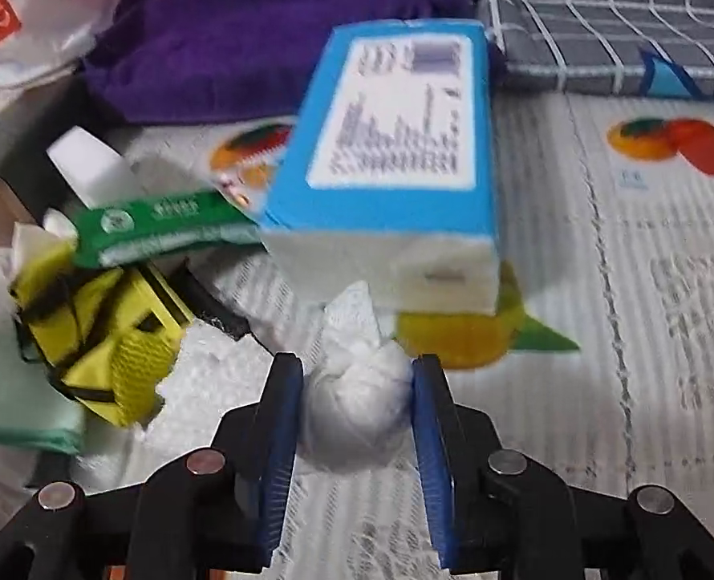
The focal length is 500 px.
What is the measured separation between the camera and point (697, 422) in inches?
6.20

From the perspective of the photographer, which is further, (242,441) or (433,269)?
(433,269)

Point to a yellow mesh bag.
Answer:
(97, 322)

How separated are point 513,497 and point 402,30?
0.247 m

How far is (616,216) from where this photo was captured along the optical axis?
0.221m

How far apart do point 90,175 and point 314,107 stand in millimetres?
131

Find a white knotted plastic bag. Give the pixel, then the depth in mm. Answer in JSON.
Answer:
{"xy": [355, 394], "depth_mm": 120}

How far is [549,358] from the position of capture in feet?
0.619

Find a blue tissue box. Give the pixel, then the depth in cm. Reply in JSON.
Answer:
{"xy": [394, 153], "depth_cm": 18.9}

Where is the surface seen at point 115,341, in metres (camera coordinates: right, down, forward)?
(-0.100, 0.023, 0.189)

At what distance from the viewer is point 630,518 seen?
6.4cm

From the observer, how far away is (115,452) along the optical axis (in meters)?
0.197

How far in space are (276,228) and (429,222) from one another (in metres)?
0.056

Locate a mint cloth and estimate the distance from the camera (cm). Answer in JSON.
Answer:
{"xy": [25, 403], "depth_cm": 19.7}

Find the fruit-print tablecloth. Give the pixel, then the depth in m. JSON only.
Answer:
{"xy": [708, 275], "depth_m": 0.192}

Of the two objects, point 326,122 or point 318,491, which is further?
point 326,122

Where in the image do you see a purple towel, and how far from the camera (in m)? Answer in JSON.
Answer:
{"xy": [265, 34], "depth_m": 0.394}

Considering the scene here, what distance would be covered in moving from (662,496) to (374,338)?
85mm

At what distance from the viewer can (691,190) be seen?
8.67 inches

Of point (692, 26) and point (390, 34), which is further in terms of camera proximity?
point (692, 26)

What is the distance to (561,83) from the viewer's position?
270 mm

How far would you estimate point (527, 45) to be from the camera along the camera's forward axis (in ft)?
0.895

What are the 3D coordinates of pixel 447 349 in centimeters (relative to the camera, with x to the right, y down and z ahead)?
(3.7, 2.5, 20.1)
